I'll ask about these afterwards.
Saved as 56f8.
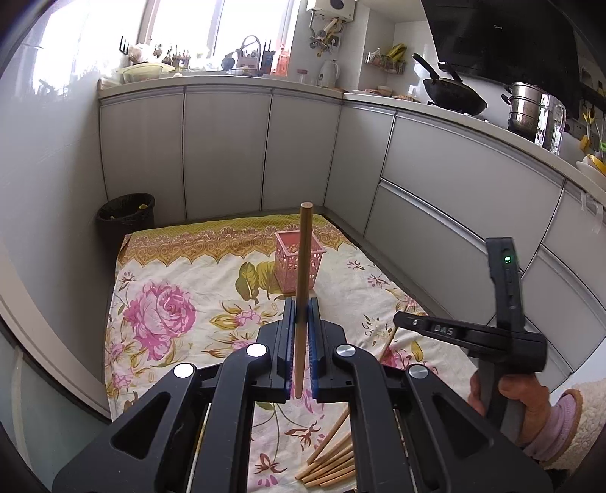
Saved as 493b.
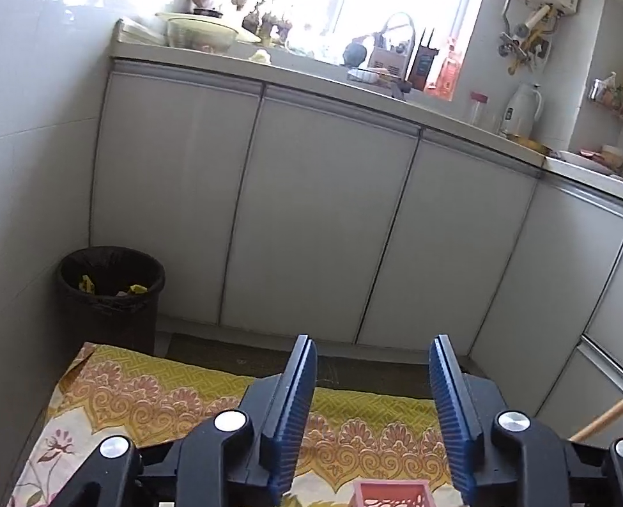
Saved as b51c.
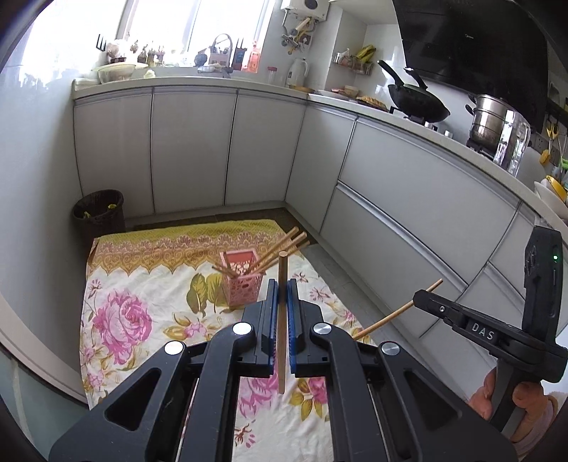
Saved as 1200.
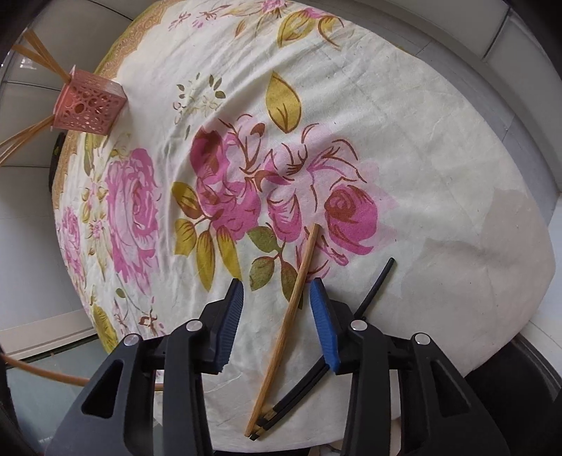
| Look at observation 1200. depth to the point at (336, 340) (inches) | 3 |
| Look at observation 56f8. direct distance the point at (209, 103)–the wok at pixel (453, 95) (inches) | 42 |
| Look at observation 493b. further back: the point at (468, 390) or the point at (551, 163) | point at (551, 163) |
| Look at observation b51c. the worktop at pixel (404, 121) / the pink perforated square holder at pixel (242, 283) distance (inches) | 29 |
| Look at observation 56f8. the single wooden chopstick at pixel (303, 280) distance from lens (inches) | 5 |
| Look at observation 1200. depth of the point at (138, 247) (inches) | 8 |
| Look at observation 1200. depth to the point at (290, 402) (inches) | 5 |
